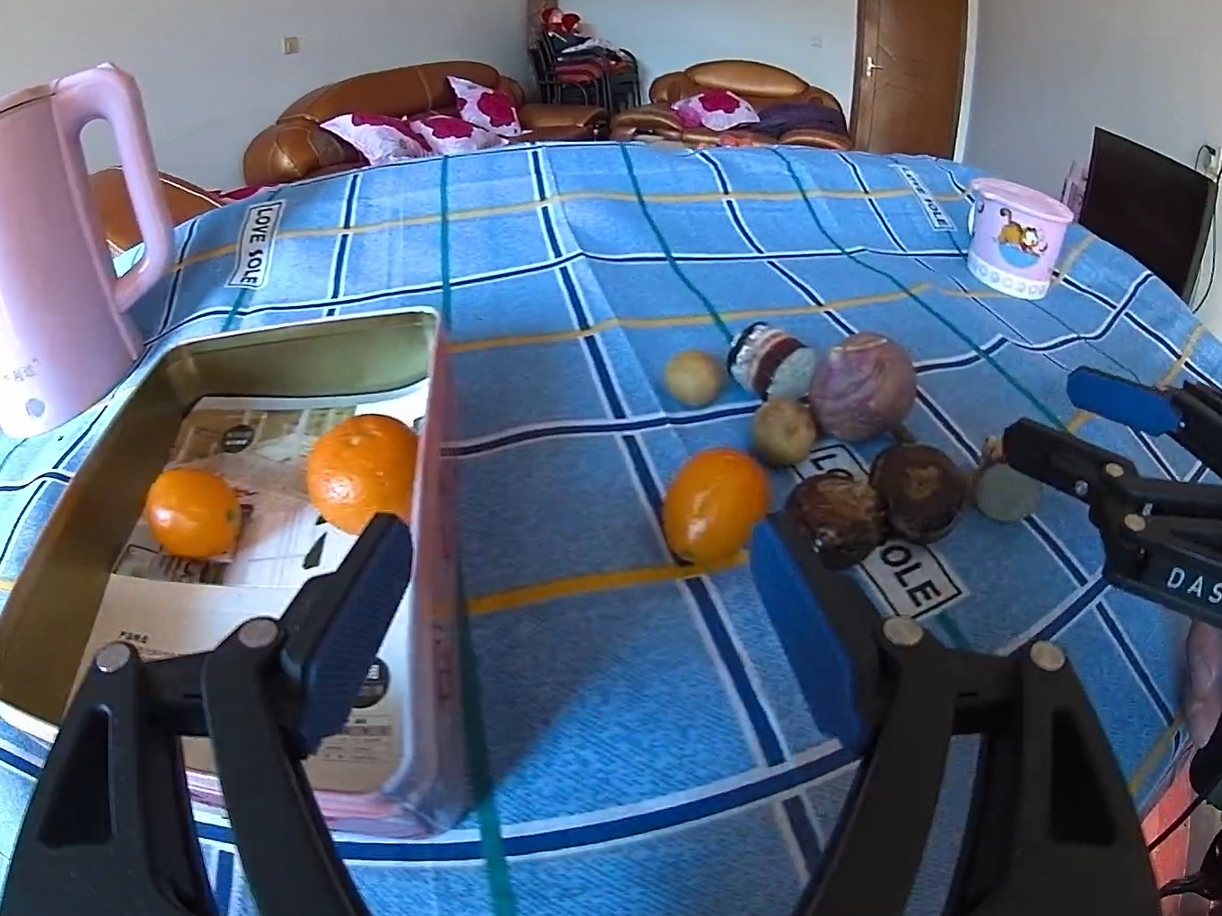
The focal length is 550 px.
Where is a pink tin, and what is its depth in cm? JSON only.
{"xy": [1015, 226], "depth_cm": 33.2}
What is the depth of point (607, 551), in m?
0.18
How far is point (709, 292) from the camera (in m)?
0.34
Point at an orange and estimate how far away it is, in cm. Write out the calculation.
Location: (716, 498)
Opposite edges: (678, 559), (746, 454)
Size in pixels = √((746 − 678)² + (559 − 454)²) = 125 px
Real size ≈ 4.1 cm
Distance = focal length × real size ÷ size in pixels = 550 × 4.1 ÷ 125 = 18.0 cm
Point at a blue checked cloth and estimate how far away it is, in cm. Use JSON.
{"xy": [666, 778], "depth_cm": 11.5}
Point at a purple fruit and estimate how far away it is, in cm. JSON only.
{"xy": [865, 384], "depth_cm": 19.8}
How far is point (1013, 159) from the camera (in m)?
2.56
